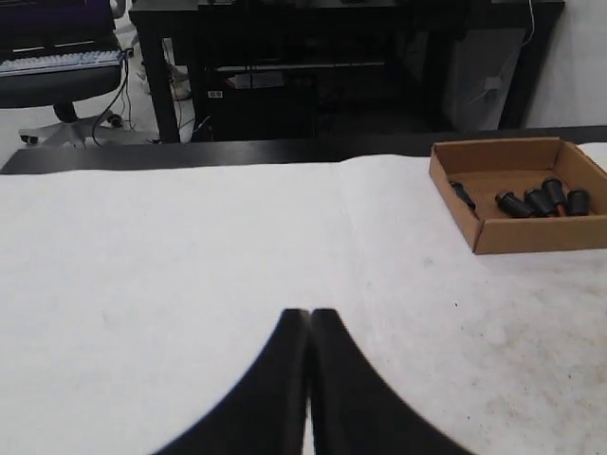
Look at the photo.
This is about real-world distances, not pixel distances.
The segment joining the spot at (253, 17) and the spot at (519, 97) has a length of 85 cm.
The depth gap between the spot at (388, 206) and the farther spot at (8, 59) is 105 cm.
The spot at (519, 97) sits 145 cm from the camera.
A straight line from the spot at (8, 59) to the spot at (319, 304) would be 162 cm long.
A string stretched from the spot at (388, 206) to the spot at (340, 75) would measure 245 cm.
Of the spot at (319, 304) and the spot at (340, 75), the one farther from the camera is the spot at (340, 75).
